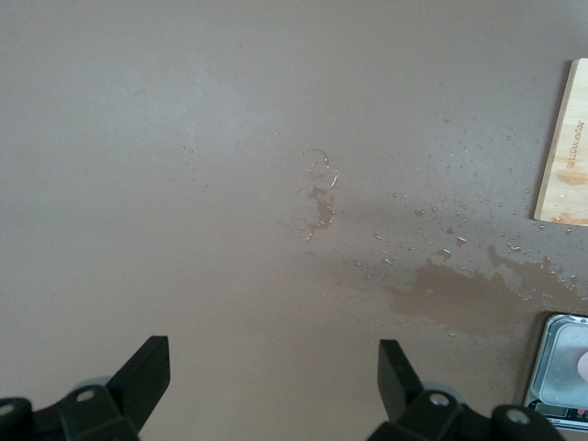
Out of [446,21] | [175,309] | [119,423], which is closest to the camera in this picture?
[119,423]

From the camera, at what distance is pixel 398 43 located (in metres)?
0.52

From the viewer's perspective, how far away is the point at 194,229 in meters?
0.57

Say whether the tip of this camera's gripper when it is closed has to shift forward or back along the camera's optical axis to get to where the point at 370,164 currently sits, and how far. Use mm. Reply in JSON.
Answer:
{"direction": "forward", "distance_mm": 386}

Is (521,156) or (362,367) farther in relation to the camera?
(362,367)

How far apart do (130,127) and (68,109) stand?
0.10m

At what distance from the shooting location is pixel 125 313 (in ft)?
1.95

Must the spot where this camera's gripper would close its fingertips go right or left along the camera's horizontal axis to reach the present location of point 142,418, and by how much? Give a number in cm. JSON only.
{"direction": "left", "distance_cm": 4.4}

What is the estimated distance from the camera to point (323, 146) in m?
0.55

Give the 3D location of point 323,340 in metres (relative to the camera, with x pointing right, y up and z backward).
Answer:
(0.046, -0.196, -0.601)

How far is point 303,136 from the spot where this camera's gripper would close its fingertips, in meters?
0.43

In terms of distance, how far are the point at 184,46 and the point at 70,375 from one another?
0.58m

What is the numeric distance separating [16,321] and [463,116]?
800mm

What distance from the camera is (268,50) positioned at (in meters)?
0.52

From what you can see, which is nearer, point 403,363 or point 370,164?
point 403,363

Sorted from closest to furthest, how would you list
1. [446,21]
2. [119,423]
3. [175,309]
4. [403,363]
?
1. [119,423]
2. [403,363]
3. [446,21]
4. [175,309]

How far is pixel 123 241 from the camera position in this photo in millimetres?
572

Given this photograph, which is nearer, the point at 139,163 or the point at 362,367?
the point at 139,163

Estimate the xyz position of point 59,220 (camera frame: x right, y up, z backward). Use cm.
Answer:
(-38.1, 0.7, -56.7)

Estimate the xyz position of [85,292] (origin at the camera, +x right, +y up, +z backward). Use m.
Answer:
(-0.351, -0.113, -0.588)

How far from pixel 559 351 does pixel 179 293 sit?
619 millimetres

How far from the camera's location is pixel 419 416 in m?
0.10

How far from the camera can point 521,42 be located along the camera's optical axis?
51.8 cm

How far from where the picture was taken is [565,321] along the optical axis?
56.3 cm

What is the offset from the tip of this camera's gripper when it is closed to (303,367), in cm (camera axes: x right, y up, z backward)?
(2.2, -18.4, -44.6)

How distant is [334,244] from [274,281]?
116mm

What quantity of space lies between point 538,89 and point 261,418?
70.0 centimetres
